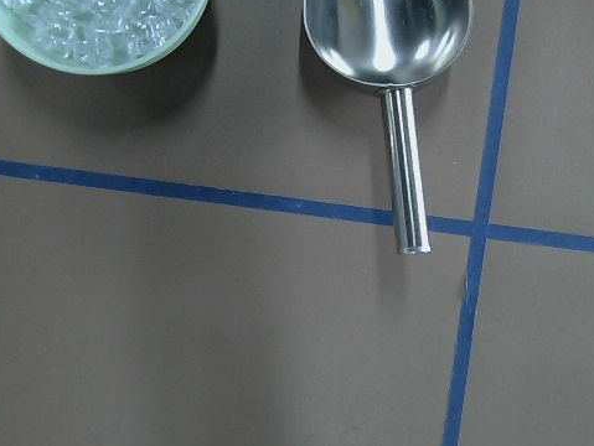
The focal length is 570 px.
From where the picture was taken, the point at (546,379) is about 37.1 cm away.
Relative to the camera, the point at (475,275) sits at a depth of 37.0 cm.
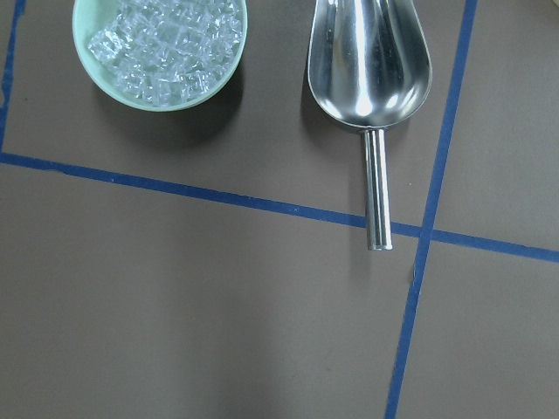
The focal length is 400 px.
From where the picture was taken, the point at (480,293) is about 36.4 cm away.
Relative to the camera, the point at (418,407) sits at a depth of 36.8 cm.
